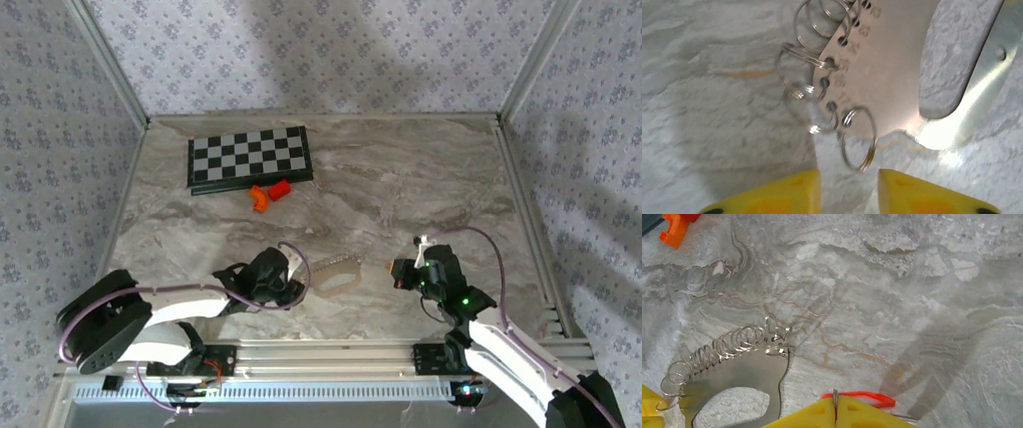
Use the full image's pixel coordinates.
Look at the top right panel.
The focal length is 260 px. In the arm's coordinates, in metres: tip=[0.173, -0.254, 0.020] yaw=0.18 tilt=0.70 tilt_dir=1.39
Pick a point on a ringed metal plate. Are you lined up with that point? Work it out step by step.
Ringed metal plate: at (881, 41)
Where the gripper would land if it went straight down: (844, 182)
Gap right in the picture ~ 0.016 m
Gap up in the picture ~ 0.057 m
Picture right, in the arm's axes = (cos(yaw), sin(yaw)) = (cos(0.18), sin(0.18)) = (0.984, 0.179)
Picture up, in the arm's axes = (-sin(yaw), cos(yaw)) = (-0.179, 0.984)
Move = gap right * picture right + gap up * picture up = 0.016 * (0.984, 0.179) + 0.057 * (-0.179, 0.984) = (0.006, 0.059) m
Goal = tip + move = (0.173, -0.254) + (0.006, 0.059) = (0.179, -0.195) m
Distance to move = sqrt(0.006**2 + 0.059**2) = 0.059 m
Lined up (within 0.02 m)? 0.059 >= 0.02, so no
